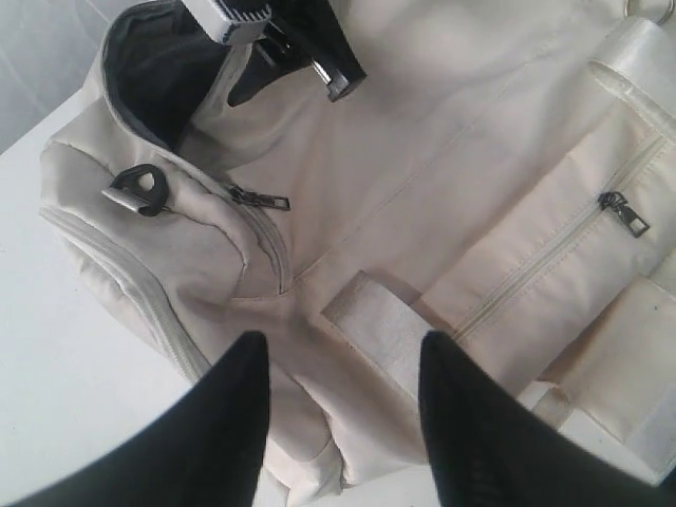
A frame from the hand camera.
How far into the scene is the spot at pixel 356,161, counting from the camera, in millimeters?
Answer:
The spot at pixel 356,161 sits about 415mm away.
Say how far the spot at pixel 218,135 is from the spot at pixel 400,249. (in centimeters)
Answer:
Approximately 18.7cm.
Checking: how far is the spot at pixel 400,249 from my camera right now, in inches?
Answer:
Around 14.2in.
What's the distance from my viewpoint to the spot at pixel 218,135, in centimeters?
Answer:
Roughly 43.5cm.
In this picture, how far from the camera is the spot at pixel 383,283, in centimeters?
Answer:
I'd estimate 34.8cm.
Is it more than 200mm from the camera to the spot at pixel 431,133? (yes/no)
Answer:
yes
